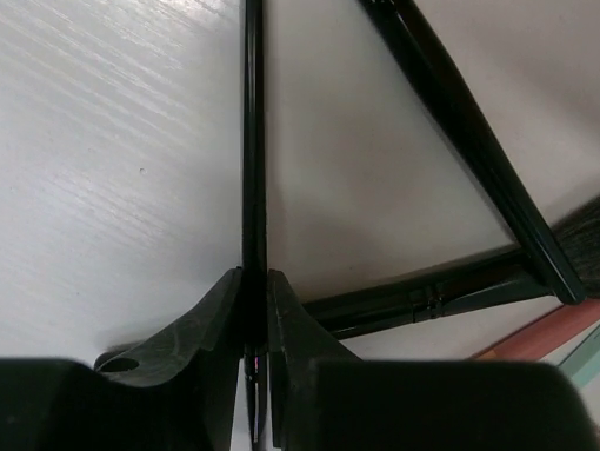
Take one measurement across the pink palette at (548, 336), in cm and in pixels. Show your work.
Physical size ≈ 1.3 cm
Endpoints: (537, 318), (555, 348)
Size in the image = √((555 - 537)² + (348 - 318)²) = 35 px
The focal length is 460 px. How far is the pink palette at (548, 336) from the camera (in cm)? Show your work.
Distance = focal length × physical size / size in the image = 460 × 1.3 / 35 = 17.1 cm
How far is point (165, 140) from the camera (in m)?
0.137
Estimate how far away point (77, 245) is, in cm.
14.8
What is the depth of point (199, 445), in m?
0.073
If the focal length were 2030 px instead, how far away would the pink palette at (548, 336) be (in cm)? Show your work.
Distance = focal length × physical size / size in the image = 2030 × 1.3 / 35 = 75.4 cm
